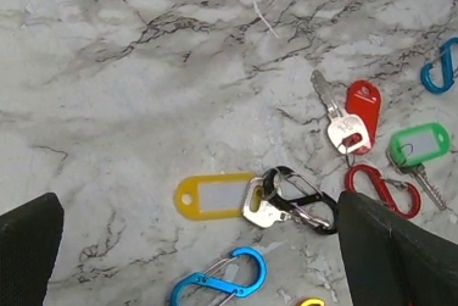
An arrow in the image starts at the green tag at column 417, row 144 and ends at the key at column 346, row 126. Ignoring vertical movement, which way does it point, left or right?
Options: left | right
left

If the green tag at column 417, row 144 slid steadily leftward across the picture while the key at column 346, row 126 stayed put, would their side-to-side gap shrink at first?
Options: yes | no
yes

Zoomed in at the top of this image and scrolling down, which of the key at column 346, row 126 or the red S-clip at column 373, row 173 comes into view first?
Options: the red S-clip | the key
the key

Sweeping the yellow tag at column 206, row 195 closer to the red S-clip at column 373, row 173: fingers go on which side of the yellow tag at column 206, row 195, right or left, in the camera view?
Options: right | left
left

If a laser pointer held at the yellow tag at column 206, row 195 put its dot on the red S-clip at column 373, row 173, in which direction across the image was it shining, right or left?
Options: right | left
right

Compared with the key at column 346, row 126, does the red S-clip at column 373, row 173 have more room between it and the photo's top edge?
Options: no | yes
yes

